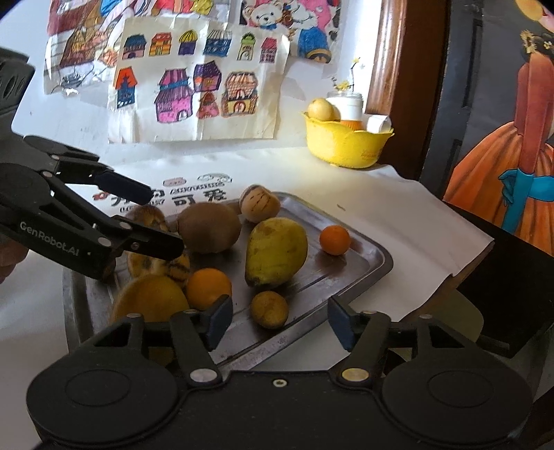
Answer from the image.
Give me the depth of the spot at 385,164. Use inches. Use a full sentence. Along the camera's viewing axis, the spot at 385,164 is 22.2 inches out.
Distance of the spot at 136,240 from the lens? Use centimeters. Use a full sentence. The z-distance from the camera to the spot at 136,240 is 13.4 centimeters.
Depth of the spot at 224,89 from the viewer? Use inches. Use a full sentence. The spot at 224,89 lies at roughly 17.8 inches from the camera.
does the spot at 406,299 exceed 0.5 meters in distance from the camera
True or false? false
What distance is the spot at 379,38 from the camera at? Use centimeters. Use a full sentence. The distance between the lens and the spot at 379,38 is 45.4 centimeters.
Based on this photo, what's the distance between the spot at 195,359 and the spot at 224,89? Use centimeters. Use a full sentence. The straight-line distance between the spot at 195,359 and the spot at 224,89 is 51.9 centimeters.
